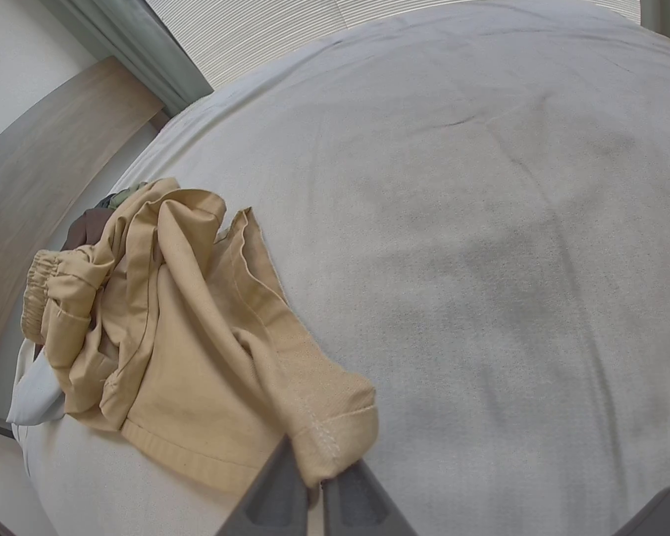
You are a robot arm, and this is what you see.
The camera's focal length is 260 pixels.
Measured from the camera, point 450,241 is 13.6 cm away.
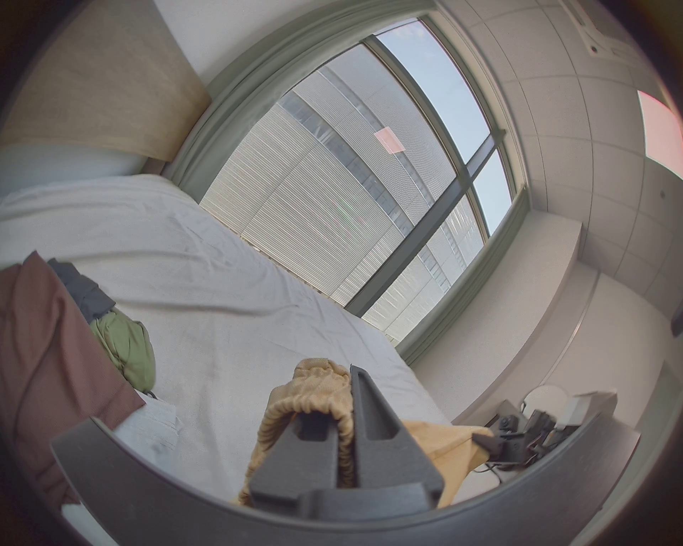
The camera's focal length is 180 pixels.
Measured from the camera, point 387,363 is 100.1 cm away.
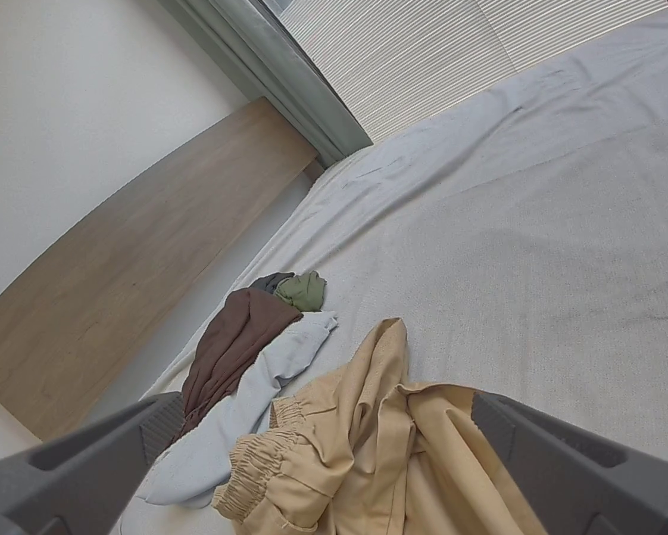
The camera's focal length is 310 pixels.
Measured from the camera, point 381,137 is 130.9 cm away.
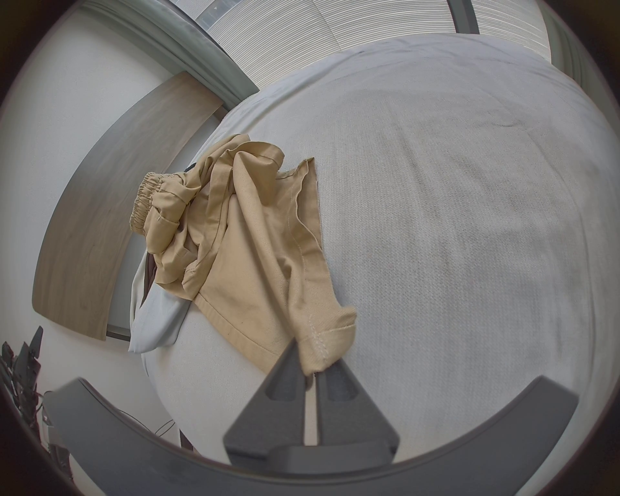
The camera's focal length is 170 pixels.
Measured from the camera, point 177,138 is 64.4 cm away.
